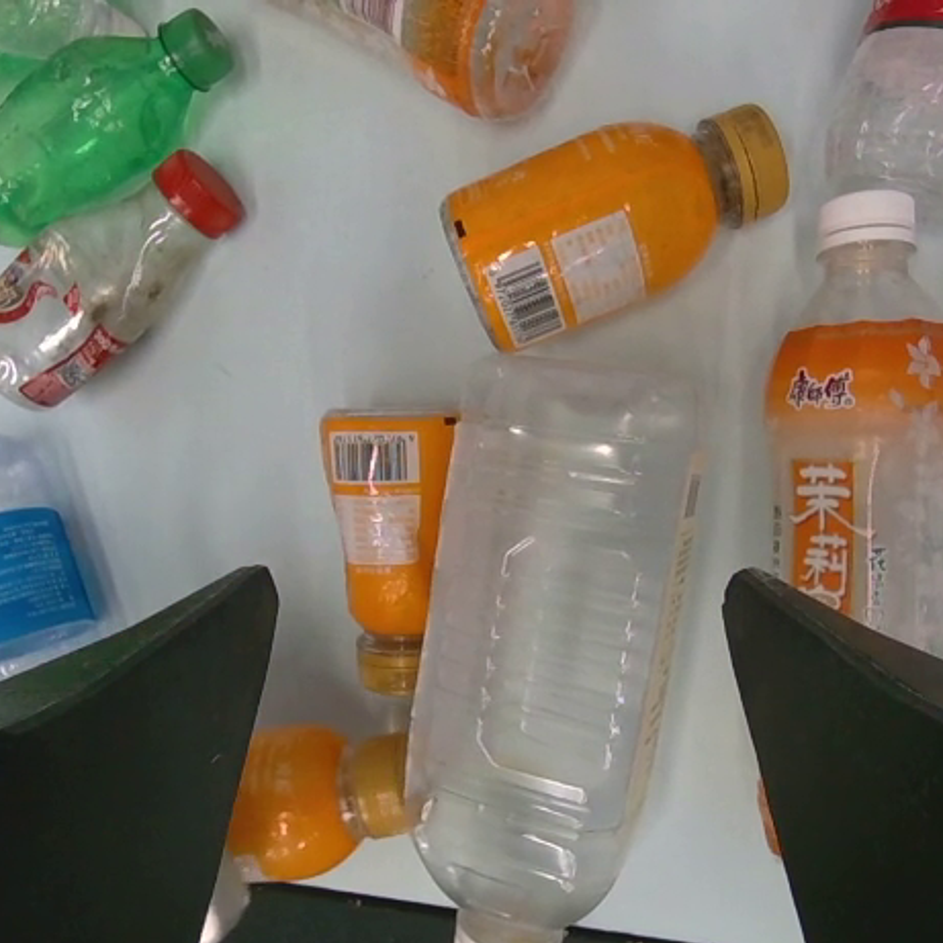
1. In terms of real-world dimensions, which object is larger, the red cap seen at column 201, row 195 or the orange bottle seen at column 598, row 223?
The orange bottle
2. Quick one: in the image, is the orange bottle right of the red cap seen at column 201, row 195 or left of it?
Right
